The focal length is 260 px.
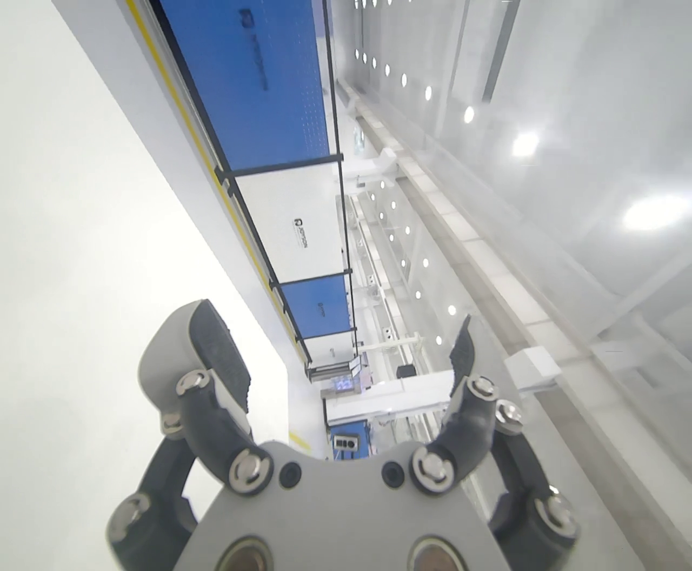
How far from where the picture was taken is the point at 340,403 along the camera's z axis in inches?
159.88

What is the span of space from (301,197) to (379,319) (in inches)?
169.88

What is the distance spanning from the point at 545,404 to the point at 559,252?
2100mm

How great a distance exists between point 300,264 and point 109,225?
234.5cm

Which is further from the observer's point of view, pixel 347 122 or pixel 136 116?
pixel 347 122

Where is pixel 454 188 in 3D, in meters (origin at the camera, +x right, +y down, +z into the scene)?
(2.297, -2.290, 4.919)

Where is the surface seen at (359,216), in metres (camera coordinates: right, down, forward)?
(0.571, -2.528, 7.208)

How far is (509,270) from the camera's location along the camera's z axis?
3883 millimetres

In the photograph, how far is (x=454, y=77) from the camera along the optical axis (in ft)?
14.491

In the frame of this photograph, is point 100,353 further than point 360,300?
No

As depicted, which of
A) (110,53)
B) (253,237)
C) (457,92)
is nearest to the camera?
(110,53)

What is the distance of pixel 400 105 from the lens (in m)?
6.313

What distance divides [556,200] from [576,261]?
33.13 inches

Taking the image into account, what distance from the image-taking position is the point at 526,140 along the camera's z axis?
338.0 cm

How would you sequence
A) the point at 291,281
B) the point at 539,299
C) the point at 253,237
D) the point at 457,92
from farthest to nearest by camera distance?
the point at 457,92
the point at 539,299
the point at 291,281
the point at 253,237

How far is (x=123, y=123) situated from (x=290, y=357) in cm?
297.9

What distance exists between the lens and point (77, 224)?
242mm

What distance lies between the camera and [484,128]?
13.202ft

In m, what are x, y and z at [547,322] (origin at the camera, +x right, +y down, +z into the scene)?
(2.854, 0.271, 3.340)

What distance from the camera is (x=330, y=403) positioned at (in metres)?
4.096

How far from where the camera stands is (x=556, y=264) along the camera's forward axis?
3.291 meters

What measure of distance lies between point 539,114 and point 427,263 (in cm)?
298.9
